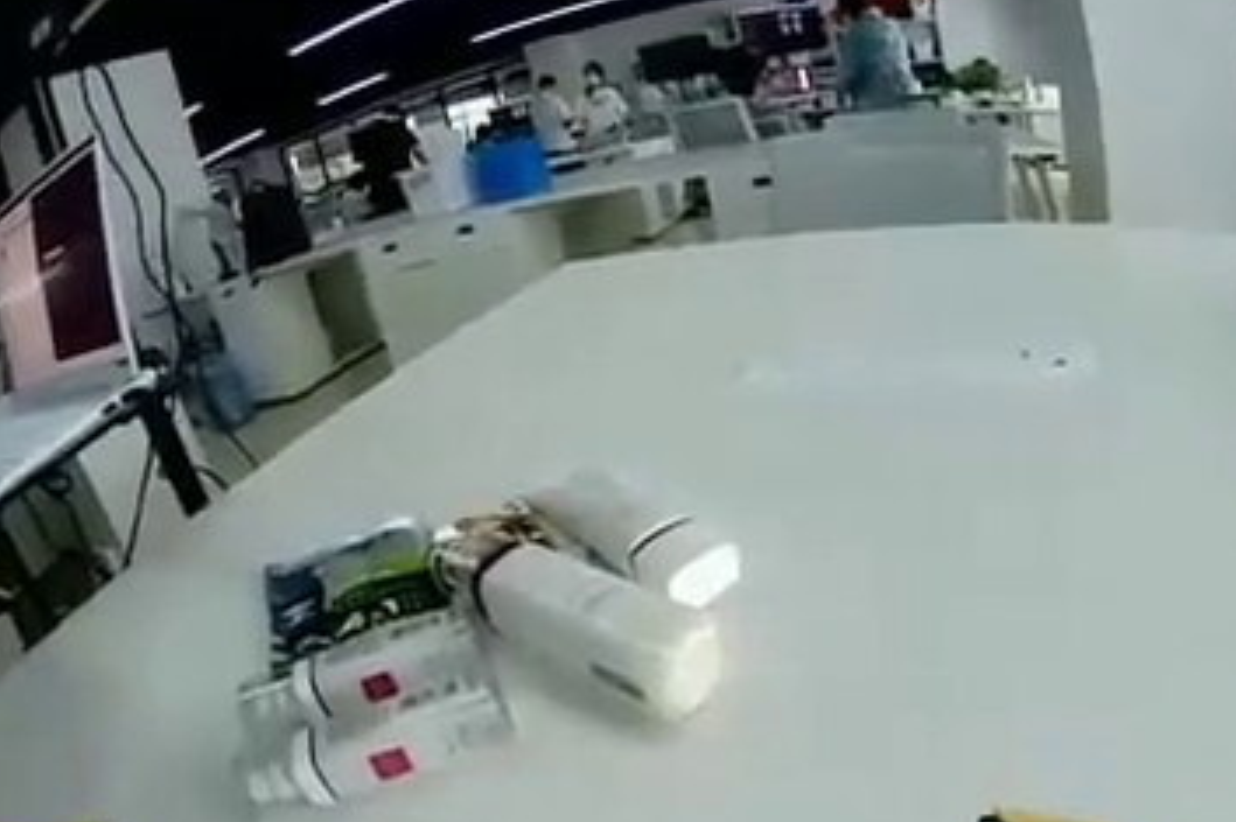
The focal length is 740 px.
> Moving straight from the camera at a steady speed, which of the monitor at (x=54, y=278) or the white bottle at (x=600, y=627) would be reached later?
the monitor
> Plotting raw top-origin pixel (x, y) centers on a standard y-up chart, which point sits nearer the chart's top, the monitor at (x=54, y=278) or the white bottle at (x=600, y=627)?
the white bottle
> After rotating the photo 90 degrees clockwise, is the monitor at (x=54, y=278) lower or higher than the white bottle at (x=600, y=627)?
higher
> Along the image's horizontal, which way should someone push the white bottle at (x=600, y=627) to move it toward the monitor at (x=54, y=278), right or left?
left
